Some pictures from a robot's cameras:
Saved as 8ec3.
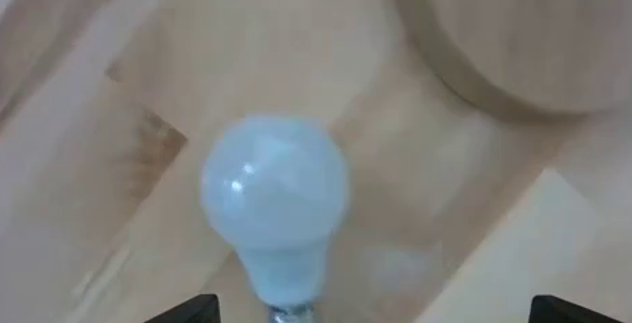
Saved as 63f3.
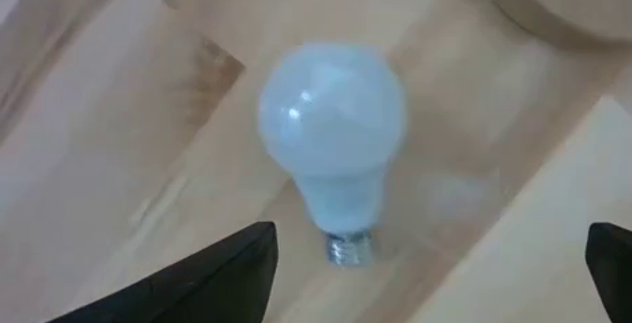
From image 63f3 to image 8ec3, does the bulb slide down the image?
Yes.
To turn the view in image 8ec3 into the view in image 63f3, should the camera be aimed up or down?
Down.
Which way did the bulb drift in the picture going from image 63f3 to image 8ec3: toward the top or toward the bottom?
Toward the bottom.
